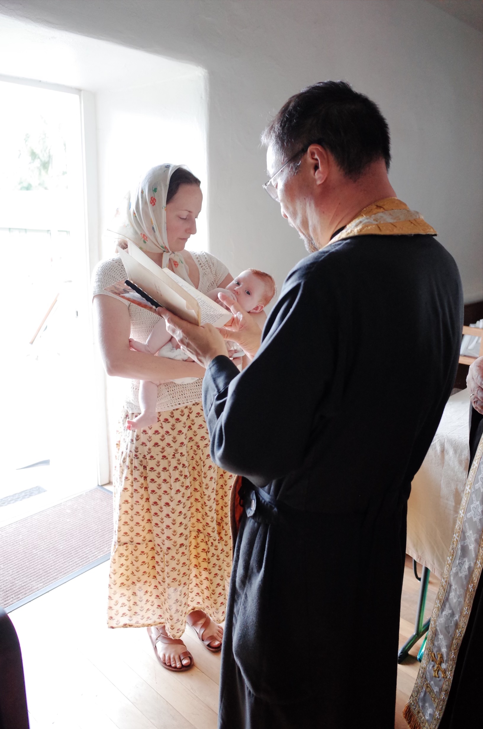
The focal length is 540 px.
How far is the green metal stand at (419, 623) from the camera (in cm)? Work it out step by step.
Endpoints: (415, 560), (399, 663)
Real size ~ 38.3 cm
Size in pixels = sqrt((415 - 399)**2 + (663 - 560)**2) = 104 px
Depth = focal length * real size / size in pixels = 540 * 38.3 / 104 = 198.9 cm
